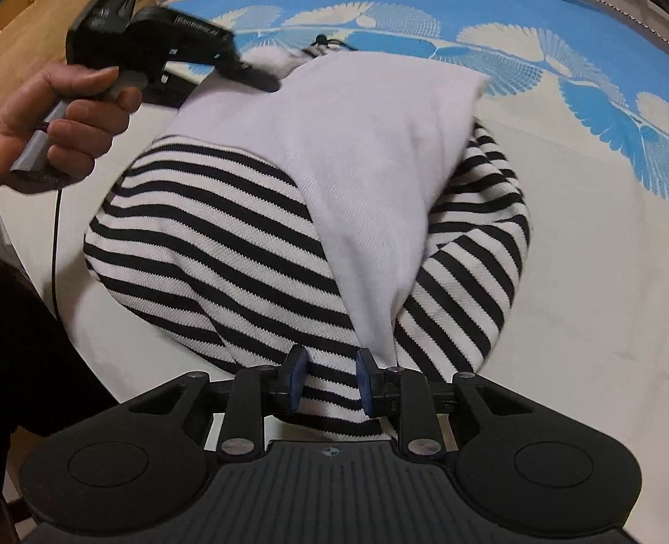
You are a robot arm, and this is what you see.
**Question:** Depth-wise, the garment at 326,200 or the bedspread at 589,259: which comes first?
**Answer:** garment

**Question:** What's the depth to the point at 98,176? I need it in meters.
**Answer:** 0.323

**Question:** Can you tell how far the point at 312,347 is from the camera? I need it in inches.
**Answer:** 5.7

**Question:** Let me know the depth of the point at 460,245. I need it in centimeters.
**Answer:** 15.4

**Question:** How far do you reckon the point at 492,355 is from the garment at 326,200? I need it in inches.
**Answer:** 5.0

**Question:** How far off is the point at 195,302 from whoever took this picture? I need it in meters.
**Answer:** 0.153

